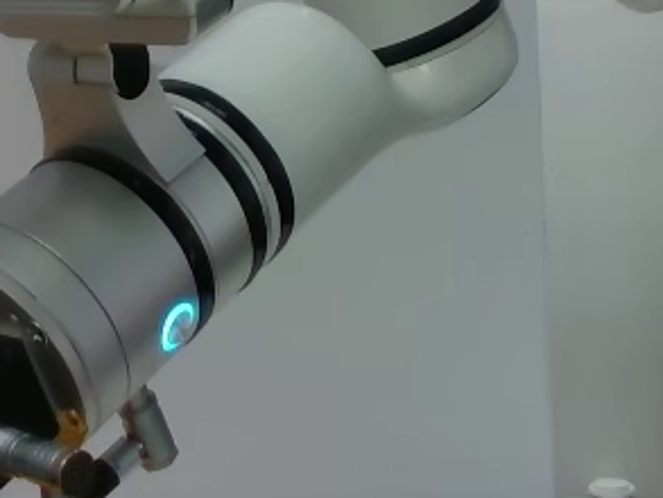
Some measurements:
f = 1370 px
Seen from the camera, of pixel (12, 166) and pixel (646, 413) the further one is pixel (646, 413).
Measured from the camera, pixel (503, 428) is 766 mm away.
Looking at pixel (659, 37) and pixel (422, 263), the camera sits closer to pixel (422, 263).
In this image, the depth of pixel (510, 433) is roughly 766 mm.
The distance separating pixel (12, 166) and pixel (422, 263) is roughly 239 mm.
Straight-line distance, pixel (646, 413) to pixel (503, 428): 1922 mm.
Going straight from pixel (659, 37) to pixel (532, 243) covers 1847 mm.
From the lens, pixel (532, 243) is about 749 mm away.
